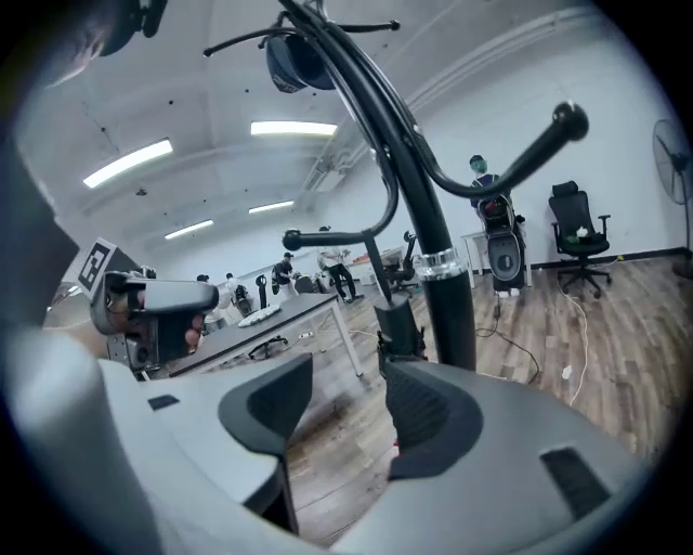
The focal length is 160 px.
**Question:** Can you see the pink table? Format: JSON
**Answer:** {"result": false}

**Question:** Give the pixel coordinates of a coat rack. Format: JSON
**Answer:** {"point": [440, 249]}

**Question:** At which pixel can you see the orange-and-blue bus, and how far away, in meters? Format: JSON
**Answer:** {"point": null, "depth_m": null}

